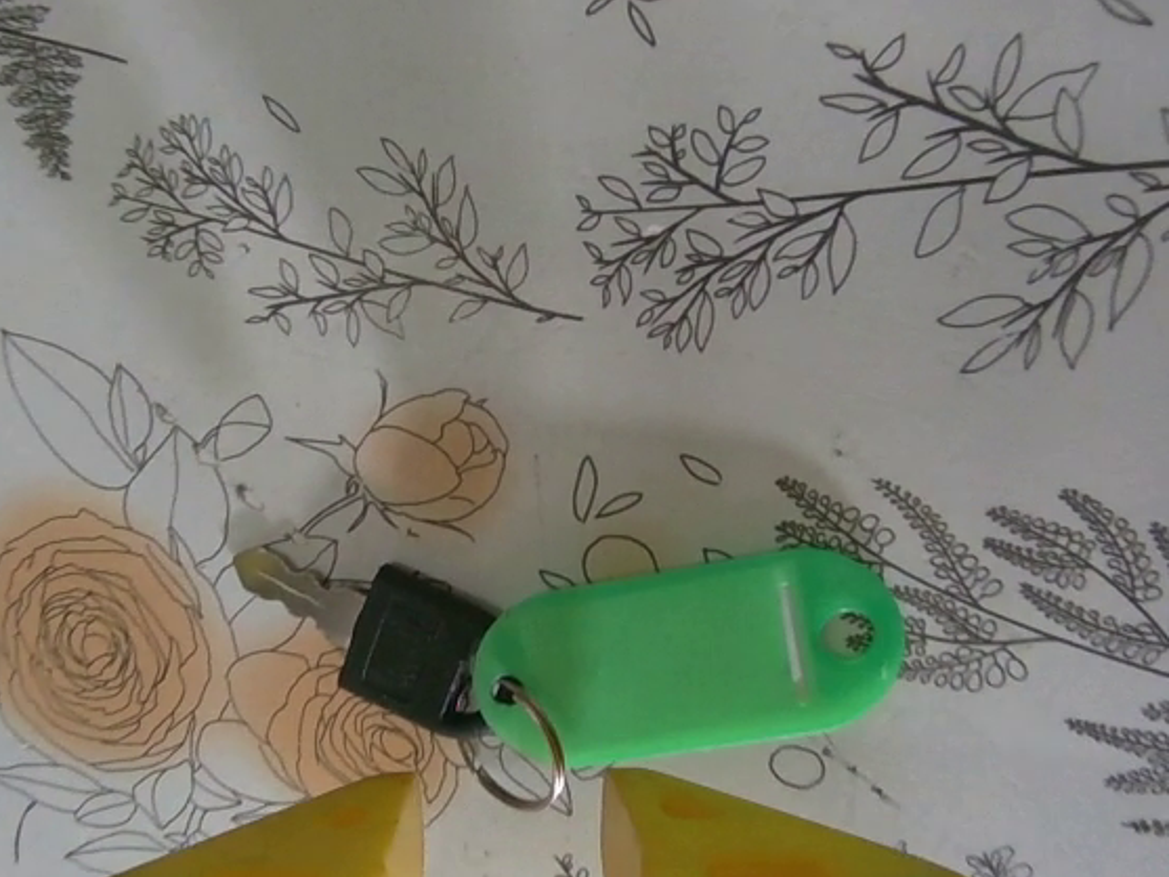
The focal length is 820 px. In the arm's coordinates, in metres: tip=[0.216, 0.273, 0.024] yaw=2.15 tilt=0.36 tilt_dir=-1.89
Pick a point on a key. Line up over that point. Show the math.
Key: pixel (410, 636)
Spot straight below the gripper: (533, 765)
Error right in the picture ≈ -0.015 m
Error up in the picture ≈ 0.018 m
Picture right, in the arm's axes = (cos(yaw), sin(yaw)) = (cos(2.15), sin(2.15)) = (-0.547, 0.837)
Picture up, in the arm's axes = (-sin(yaw), cos(yaw)) = (-0.837, -0.547)
Move = error right × picture right + error up × picture up = -0.015 × (-0.547, 0.837) + 0.018 × (-0.837, -0.547) = (-0.007, -0.022) m
Goal = tip + move = (0.216, 0.273) + (-0.007, -0.022) = (0.209, 0.251) m
Distance to move = √((-0.007)² + (-0.022)²) = 0.023 m
Lined up to begin with (within 0.02 m)? 0.023 ≥ 0.02, so no
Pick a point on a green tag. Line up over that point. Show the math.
Green tag: pixel (704, 657)
Spot straight below the gripper: (533, 765)
Error right in the picture ≈ 0.021 m
Error up in the picture ≈ 0.017 m
Picture right, in the arm's axes = (cos(yaw), sin(yaw)) = (cos(2.15), sin(2.15)) = (-0.547, 0.837)
Picture up, in the arm's axes = (-sin(yaw), cos(yaw)) = (-0.837, -0.547)
Move = error right × picture right + error up × picture up = 0.021 × (-0.547, 0.837) + 0.017 × (-0.837, -0.547) = (-0.026, 0.008) m
Goal = tip + move = (0.216, 0.273) + (-0.026, 0.008) = (0.190, 0.281) m
Distance to move = √((-0.026)² + 0.008²) = 0.027 m
Lined up to begin with (within 0.02 m)? 0.027 ≥ 0.02, so no
